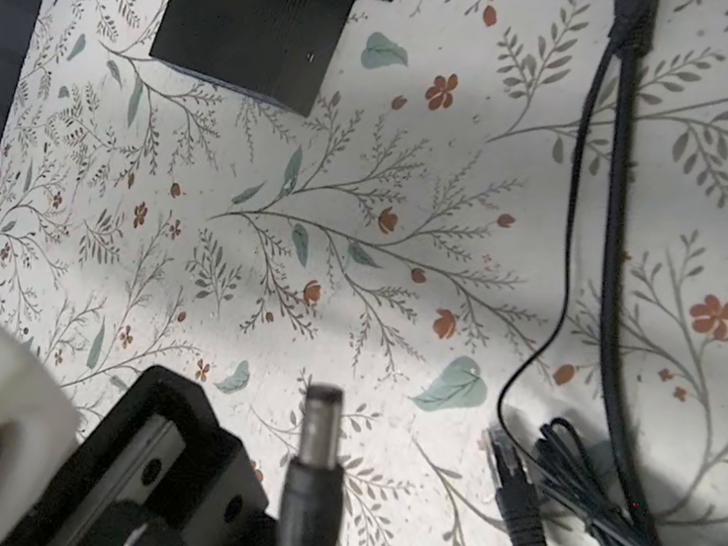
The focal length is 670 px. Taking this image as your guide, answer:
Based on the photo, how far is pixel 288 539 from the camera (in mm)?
89

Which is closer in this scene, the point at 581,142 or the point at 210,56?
the point at 581,142

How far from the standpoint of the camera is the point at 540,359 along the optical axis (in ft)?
0.859

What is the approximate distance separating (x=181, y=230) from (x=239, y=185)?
55mm

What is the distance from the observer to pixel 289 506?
0.089 m

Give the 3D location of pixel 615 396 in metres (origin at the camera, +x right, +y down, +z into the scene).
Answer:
(0.082, 0.038, 0.239)

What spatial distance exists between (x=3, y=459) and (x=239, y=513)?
0.292 ft

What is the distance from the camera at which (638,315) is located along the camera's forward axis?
24.5 cm

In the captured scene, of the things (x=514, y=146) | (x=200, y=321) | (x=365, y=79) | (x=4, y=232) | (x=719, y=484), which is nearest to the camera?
(x=719, y=484)

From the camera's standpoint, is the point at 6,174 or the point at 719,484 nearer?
the point at 719,484

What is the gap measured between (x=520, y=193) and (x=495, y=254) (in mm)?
25

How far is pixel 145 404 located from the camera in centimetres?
14.3

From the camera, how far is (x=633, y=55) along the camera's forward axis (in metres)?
0.256

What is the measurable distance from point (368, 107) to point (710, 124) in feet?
0.503

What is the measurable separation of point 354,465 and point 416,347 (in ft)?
0.188

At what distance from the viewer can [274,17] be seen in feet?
1.165

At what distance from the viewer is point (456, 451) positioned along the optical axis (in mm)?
276

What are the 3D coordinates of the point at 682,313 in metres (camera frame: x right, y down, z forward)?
(0.103, 0.012, 0.237)

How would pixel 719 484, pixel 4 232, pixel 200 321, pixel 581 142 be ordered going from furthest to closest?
pixel 4 232
pixel 200 321
pixel 581 142
pixel 719 484

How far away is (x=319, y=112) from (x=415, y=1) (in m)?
0.072

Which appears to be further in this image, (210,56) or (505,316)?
(210,56)

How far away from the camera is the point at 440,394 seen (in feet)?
0.933

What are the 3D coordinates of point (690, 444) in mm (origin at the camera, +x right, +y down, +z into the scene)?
(101, 50, 229)
